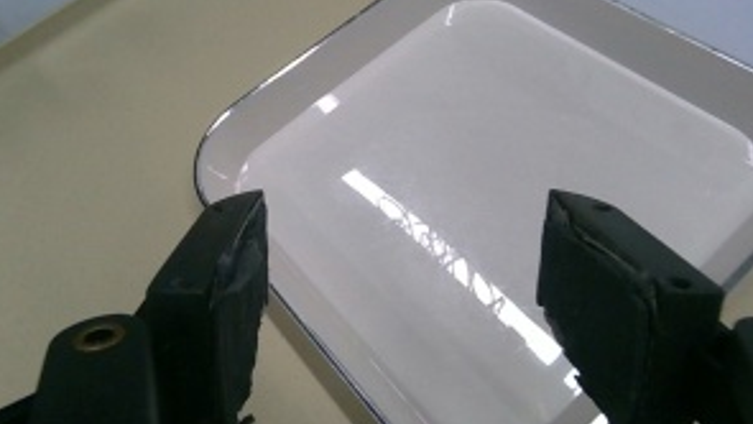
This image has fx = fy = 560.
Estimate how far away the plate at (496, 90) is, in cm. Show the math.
True size ≈ 15.7 cm
Opposite edges: (327, 356), (659, 24)
Size in the image = √((659 - 327)² + (356 - 24)²) = 470 px
Depth = focal length × true size / size in the image = 560 × 15.7 / 470 = 18.7 cm
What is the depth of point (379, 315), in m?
0.172
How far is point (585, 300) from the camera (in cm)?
8.4
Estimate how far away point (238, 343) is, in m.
0.076
